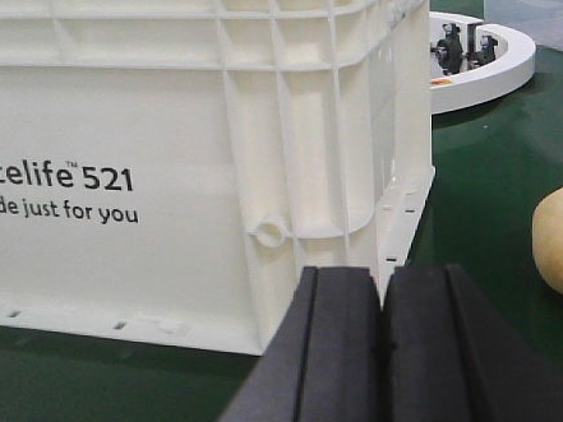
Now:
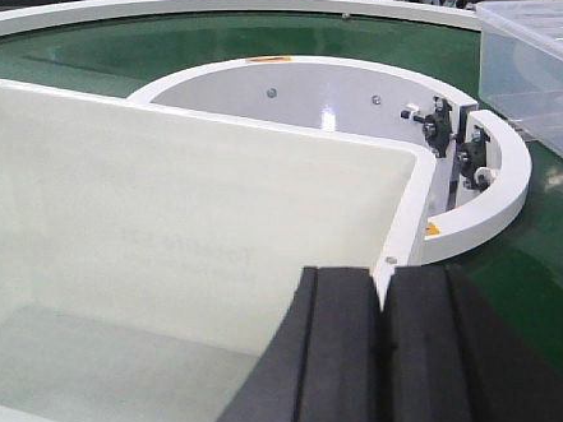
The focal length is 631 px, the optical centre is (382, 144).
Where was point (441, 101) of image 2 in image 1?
[449, 26]
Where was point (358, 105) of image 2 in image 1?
hidden
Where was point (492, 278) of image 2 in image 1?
[504, 118]
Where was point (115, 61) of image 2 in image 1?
hidden
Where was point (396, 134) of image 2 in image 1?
hidden
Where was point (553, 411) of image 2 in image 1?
on the gripper
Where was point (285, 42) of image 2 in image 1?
hidden
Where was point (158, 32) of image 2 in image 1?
hidden
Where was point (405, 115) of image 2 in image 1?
hidden
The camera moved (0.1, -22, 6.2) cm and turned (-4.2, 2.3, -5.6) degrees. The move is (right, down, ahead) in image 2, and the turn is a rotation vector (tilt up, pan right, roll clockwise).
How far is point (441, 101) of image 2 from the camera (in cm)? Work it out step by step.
In image 1: (449, 26)
Lens distortion: small
With the camera's turn undone = (449, 26) rotated by (4.2, -2.3, 5.6) degrees = (438, -16)
Disparity in y = -16 − 101 = -117 px
Pixels from centre = -16 − 144 = -160 px
Depth = (focal length × move down − pixels from centre × move ahead) ÷ disparity = (631 × (-22) − (-160) × 6.2) ÷ (-117) = (-13882 − (-992)) ÷ (-117) = -12890 ÷ (-117) = 110.2 cm
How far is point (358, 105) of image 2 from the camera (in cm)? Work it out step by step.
In image 1: hidden, so can't triangulate
Depth by eye ≈ 123.6 cm
